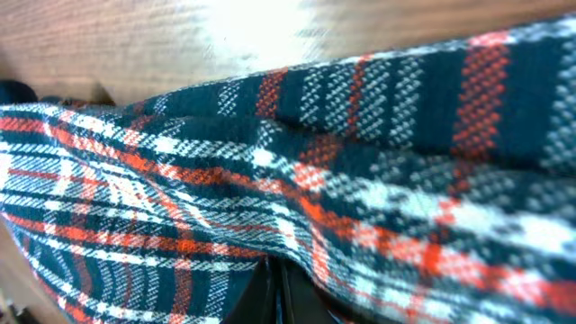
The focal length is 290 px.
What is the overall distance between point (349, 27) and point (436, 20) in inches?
0.74

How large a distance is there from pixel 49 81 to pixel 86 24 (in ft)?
0.212

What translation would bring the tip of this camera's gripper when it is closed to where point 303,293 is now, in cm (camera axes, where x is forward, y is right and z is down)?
(-2.9, 0.4, -0.5)

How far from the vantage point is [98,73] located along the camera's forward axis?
0.138m

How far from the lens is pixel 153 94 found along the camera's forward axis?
0.118 m

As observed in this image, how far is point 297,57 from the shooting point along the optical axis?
79 mm

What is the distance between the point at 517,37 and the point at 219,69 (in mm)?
77

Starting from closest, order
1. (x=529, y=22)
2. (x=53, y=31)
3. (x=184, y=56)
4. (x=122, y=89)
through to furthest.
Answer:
(x=529, y=22) < (x=184, y=56) < (x=122, y=89) < (x=53, y=31)

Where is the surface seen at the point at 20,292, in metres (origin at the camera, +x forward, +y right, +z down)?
(0.449, -0.410, 0.203)

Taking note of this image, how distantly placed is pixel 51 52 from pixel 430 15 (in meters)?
0.189

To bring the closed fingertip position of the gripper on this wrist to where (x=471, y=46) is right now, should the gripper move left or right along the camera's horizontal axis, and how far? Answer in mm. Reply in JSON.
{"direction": "right", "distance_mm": 37}

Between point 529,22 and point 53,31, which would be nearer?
point 529,22

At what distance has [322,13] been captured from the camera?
0.235ft

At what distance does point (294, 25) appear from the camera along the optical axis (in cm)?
7.7

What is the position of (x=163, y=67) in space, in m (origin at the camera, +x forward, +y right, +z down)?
(0.110, -0.046, -0.035)

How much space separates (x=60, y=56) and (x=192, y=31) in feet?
0.348

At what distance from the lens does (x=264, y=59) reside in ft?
0.277

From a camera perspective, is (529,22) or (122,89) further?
(122,89)

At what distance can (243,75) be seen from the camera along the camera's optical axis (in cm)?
9.0

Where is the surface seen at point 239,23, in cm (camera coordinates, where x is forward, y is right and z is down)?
(8.6, -1.3, -4.1)

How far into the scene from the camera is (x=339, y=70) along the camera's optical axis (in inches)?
2.71

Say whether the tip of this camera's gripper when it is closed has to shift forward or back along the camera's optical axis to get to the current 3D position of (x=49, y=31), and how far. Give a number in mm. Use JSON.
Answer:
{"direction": "forward", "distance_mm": 59}

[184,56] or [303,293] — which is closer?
[303,293]

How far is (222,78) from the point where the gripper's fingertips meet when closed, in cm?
6.5

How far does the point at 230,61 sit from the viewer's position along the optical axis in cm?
9.2

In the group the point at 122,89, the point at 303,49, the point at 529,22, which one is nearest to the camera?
the point at 529,22

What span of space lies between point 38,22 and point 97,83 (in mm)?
61
